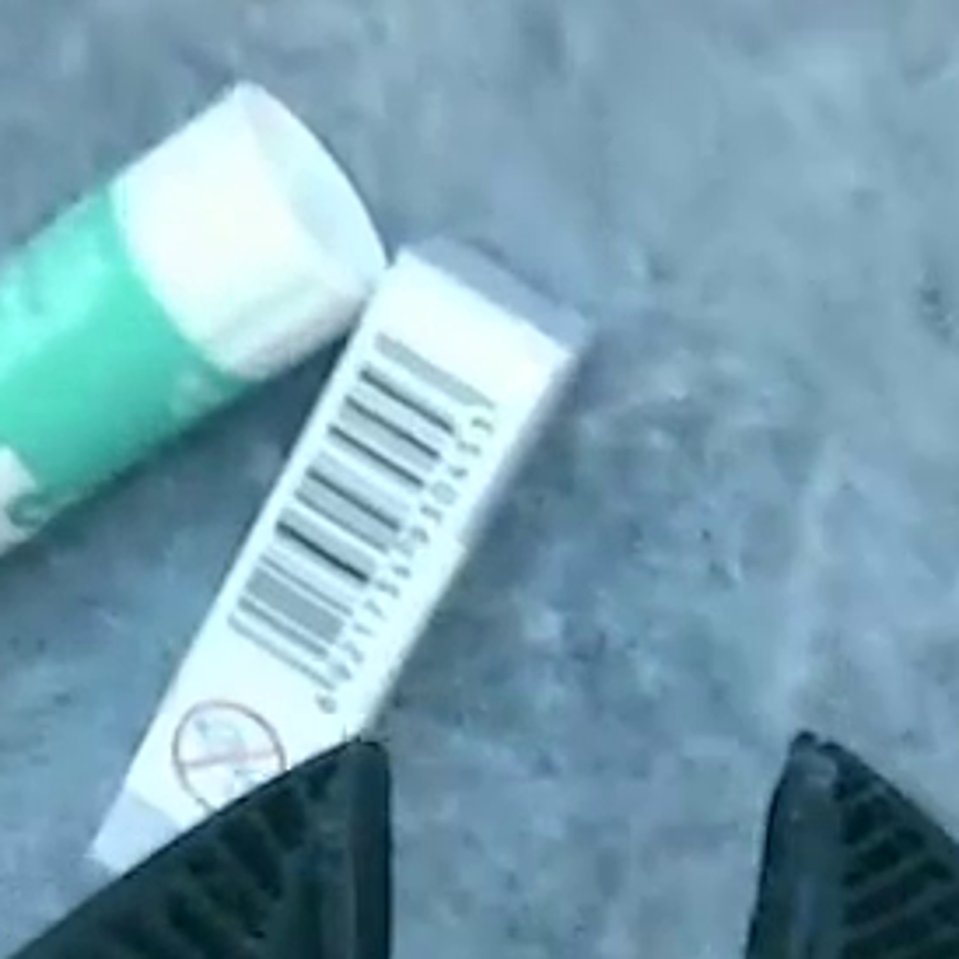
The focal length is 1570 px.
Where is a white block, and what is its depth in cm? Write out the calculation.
Position in the image: (344, 544)
Opposite edges: (247, 535), (424, 628)
Size in the image = sqrt((424 - 247)**2 + (628 - 535)**2) = 200 px
True size ~ 1.6 cm
Depth = focal length * true size / size in the image = 1570 * 1.6 / 200 = 12.6 cm
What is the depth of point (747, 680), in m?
0.136
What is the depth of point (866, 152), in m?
0.124
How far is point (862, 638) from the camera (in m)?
0.133
